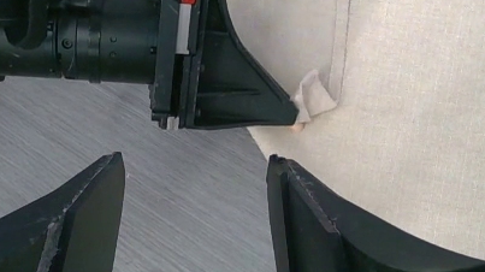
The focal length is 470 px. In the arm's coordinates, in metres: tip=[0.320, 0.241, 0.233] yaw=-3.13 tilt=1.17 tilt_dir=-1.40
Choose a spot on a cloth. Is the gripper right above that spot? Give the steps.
Cloth: pixel (459, 72)
Spot straight below the gripper: (301, 212)
Gap right in the image ≈ 0.114 m
Gap up in the image ≈ 0.092 m
Image right, in the arm's axes = (cos(yaw), sin(yaw)) = (cos(-3.13), sin(-3.13)) = (-1.000, -0.012)
Image up, in the arm's axes = (-sin(yaw), cos(yaw)) = (0.012, -1.000)
Move = gap right × image right + gap up × image up = 0.114 × (-1.000, -0.012) + 0.092 × (0.012, -1.000) = (-0.113, -0.093) m
Target = tip + move = (0.320, 0.241) + (-0.113, -0.093) = (0.207, 0.148) m
Length of the move = √((-0.113)² + (-0.093)²) = 0.146 m
Lined up (within 0.02 m)? 0.146 ≥ 0.02, so no
